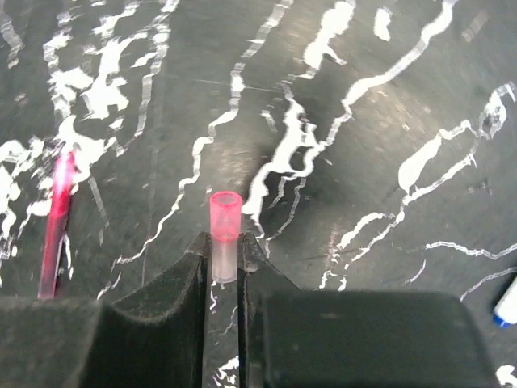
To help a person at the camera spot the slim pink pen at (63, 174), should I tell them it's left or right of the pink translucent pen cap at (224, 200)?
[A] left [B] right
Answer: A
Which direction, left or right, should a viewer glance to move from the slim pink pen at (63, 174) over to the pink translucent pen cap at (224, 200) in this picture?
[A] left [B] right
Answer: B
